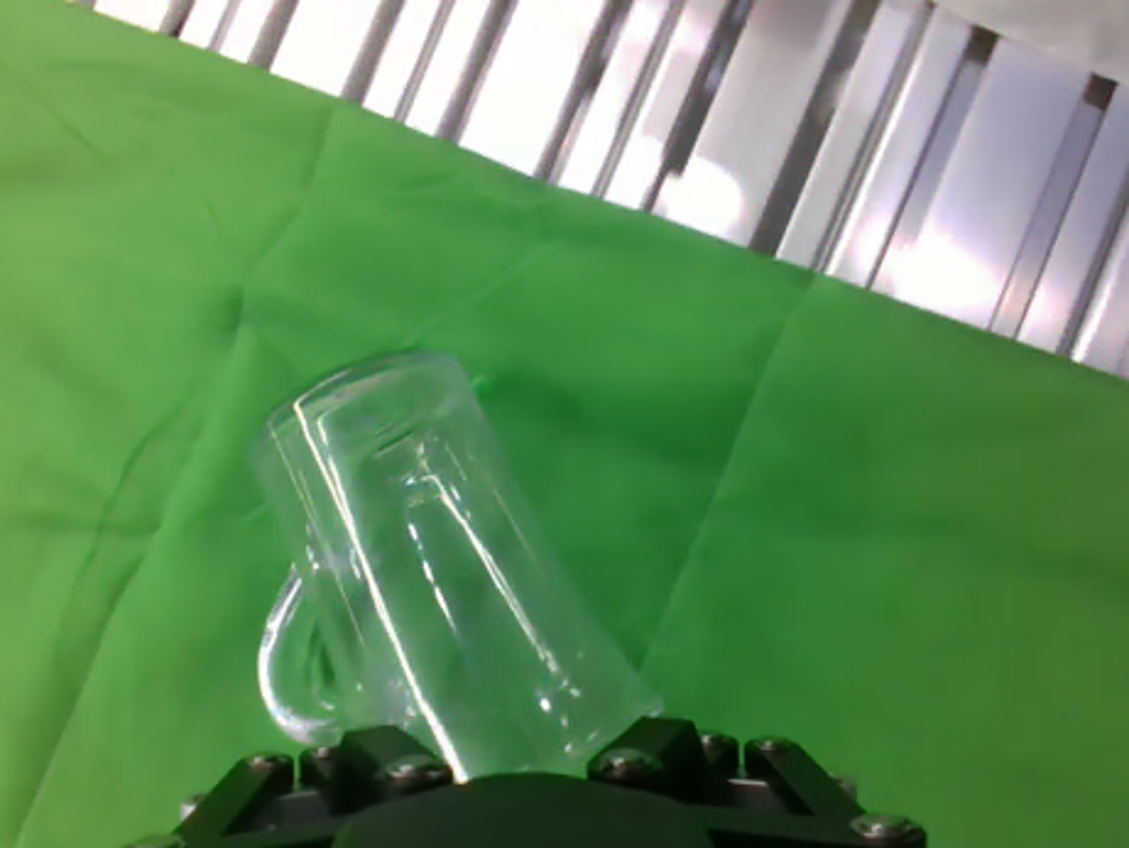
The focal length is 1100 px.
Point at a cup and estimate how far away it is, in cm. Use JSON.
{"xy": [437, 638], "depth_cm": 33.6}
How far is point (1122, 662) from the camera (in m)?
0.327
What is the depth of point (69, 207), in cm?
41.4
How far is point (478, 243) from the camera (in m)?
0.383
